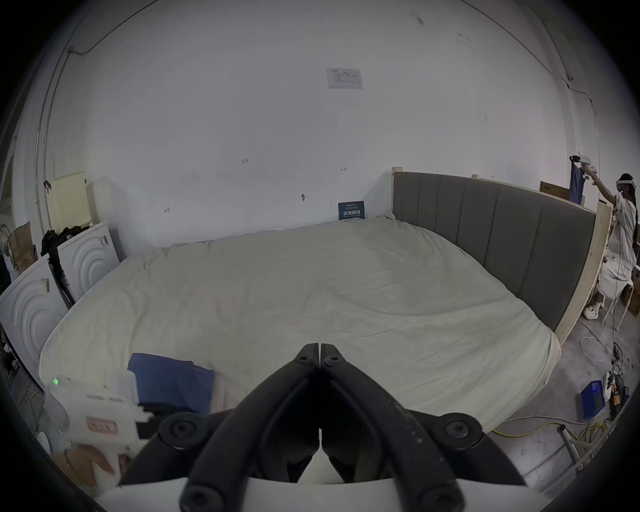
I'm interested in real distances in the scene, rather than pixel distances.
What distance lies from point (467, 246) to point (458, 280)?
0.614 feet

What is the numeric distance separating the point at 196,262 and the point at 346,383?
0.963 metres

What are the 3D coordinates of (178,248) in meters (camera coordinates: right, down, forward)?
(-0.906, -0.053, 1.063)

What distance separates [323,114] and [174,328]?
50.73 inches

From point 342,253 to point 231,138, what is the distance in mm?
984

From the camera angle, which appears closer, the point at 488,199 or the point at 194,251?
the point at 488,199

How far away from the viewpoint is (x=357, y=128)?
42.37 inches

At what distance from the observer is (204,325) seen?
1.447ft

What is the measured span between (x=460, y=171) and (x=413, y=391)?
5.430ft

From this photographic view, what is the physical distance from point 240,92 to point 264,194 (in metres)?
0.701

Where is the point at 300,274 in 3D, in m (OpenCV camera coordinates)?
(-0.064, 0.062, 0.646)

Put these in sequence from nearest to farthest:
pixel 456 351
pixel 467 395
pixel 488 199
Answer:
1. pixel 467 395
2. pixel 456 351
3. pixel 488 199

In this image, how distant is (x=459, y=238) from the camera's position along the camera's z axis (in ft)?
2.039

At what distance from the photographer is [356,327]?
0.415 m

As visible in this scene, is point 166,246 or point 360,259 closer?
point 360,259

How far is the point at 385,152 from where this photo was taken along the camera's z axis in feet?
3.787

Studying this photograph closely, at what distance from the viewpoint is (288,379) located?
7.2 cm

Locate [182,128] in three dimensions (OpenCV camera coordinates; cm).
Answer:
(-89.9, -83.3, 91.4)

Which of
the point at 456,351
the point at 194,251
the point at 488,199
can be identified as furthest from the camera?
the point at 194,251

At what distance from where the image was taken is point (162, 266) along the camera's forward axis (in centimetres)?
81.2

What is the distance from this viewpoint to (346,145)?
1117 mm

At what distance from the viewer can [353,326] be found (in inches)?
16.44

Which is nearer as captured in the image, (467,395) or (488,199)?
(467,395)
